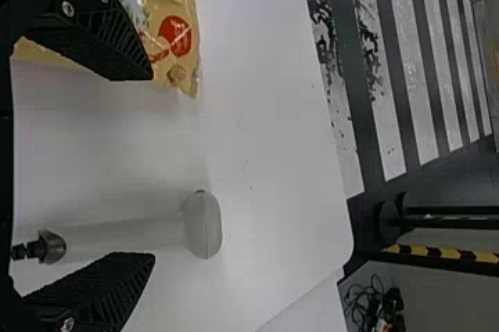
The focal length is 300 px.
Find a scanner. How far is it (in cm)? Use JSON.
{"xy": [203, 224], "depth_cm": 27.5}
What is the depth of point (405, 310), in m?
2.142
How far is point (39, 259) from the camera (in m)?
0.229
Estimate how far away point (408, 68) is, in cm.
282.2
